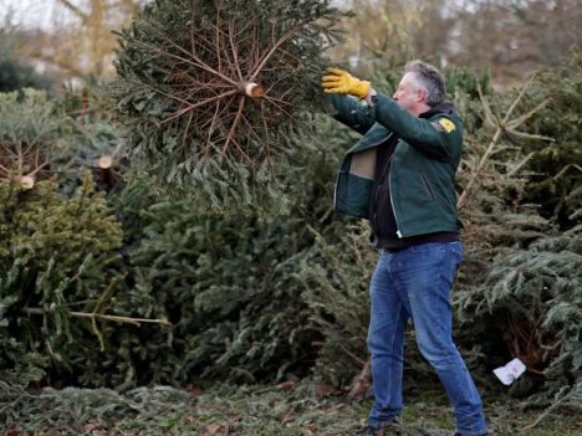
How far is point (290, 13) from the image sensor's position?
4466 millimetres

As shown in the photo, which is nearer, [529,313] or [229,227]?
[529,313]

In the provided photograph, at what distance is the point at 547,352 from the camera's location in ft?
18.6

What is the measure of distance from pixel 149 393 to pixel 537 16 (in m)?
13.1

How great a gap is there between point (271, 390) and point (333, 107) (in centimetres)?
241

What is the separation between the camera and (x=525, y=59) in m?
18.1

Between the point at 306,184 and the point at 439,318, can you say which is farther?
the point at 306,184

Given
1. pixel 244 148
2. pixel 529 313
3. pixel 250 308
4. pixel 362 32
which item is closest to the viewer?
pixel 244 148

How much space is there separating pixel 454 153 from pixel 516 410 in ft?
6.22

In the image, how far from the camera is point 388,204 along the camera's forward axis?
15.1 feet

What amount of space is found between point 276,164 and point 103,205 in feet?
7.96

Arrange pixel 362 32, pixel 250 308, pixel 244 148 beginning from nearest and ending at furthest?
pixel 244 148, pixel 250 308, pixel 362 32

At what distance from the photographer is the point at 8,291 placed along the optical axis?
19.6 feet

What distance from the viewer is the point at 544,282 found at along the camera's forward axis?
572 cm

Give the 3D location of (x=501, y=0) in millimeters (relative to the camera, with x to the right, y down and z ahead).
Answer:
(4355, -4499, 19397)

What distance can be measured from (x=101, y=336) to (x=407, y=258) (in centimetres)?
254

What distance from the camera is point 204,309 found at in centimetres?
664

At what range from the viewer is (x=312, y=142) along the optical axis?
5521mm

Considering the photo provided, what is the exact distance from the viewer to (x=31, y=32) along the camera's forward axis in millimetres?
16003

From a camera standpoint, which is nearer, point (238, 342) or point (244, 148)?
point (244, 148)

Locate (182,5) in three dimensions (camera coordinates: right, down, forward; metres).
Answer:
(-0.51, -0.99, 4.33)

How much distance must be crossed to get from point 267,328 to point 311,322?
13.2 inches

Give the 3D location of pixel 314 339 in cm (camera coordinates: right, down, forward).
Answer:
(16, 87, 674)
